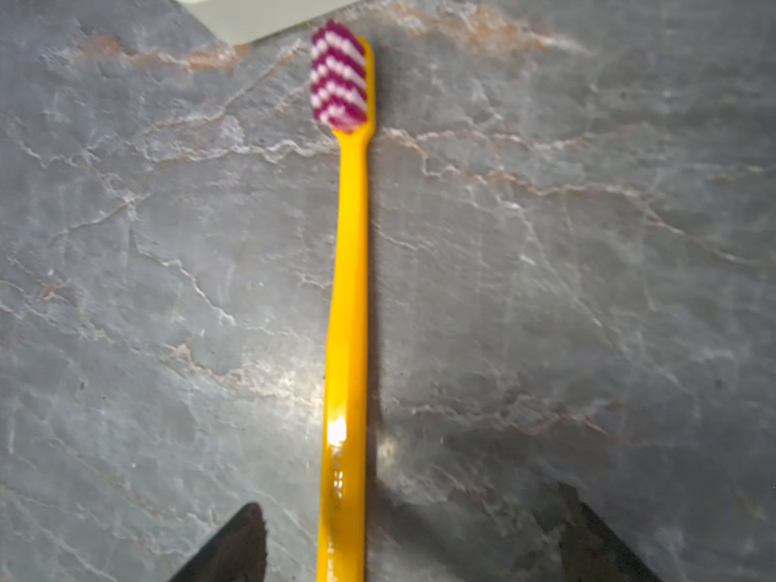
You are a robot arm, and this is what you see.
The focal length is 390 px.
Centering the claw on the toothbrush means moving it 1.7 centimetres to the left and 8.6 centimetres up.
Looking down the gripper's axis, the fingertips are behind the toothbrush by 4.2 centimetres.
